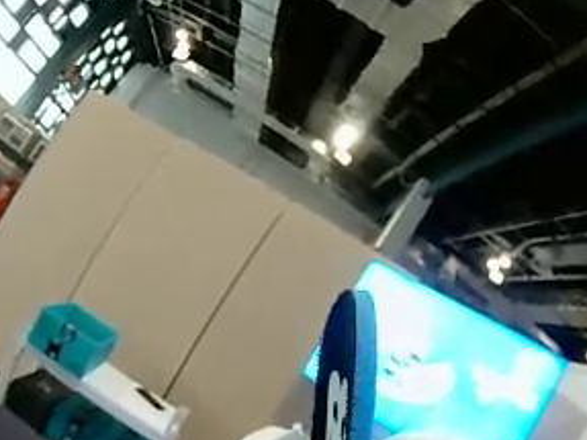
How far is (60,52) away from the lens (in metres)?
6.712

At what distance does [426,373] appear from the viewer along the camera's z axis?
168.5 centimetres

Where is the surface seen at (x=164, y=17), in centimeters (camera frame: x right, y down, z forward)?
(-253.0, -401.5, 749.2)

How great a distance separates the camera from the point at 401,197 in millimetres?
7375

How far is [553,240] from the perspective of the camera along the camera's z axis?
5734 mm

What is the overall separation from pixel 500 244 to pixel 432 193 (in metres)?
1.430

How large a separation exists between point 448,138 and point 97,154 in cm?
494.7

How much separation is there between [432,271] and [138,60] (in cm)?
726.0

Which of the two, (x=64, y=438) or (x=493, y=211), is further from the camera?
(x=493, y=211)

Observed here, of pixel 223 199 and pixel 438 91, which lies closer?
pixel 223 199

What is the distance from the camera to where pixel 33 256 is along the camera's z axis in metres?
2.261

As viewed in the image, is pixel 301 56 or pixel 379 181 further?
pixel 379 181

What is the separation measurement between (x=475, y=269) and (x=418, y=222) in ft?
5.075

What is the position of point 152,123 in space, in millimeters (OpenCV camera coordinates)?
(-833, -598, 2444)

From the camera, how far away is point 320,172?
7939 mm

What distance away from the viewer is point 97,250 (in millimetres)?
2248

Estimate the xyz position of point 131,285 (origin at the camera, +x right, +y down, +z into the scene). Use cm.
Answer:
(-86.8, 30.9, 218.9)

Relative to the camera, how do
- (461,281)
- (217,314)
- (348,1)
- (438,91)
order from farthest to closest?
(461,281) > (438,91) > (348,1) > (217,314)

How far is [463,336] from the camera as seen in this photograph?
168.2 cm

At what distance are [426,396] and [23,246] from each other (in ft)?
7.854

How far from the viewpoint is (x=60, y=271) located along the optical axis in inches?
87.76

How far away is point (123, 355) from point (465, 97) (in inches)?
197.85

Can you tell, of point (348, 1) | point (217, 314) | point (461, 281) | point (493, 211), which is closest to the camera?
point (217, 314)
